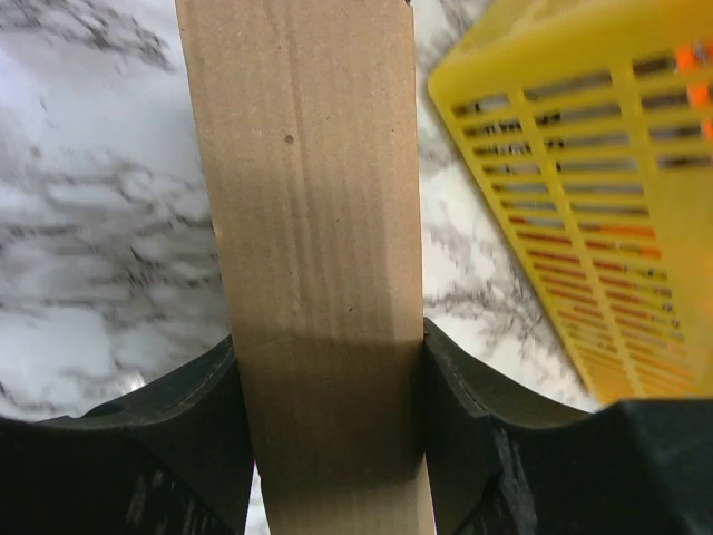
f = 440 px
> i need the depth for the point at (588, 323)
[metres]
about 0.326 metres
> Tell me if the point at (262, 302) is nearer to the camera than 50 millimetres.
no
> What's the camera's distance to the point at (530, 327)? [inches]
about 14.4 inches
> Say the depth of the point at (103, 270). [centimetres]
about 17.1 centimetres
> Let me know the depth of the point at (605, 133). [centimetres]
about 19.0 centimetres
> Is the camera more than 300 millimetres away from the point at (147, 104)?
no
